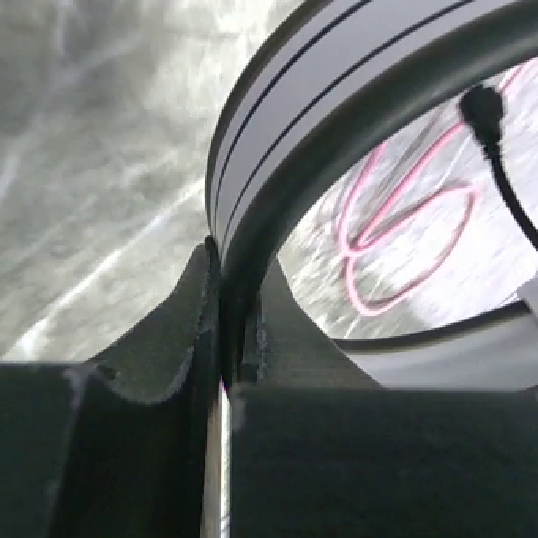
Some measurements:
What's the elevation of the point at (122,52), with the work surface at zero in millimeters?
about 0 millimeters
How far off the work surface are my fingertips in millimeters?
about 65 millimeters
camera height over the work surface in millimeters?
about 140 millimeters
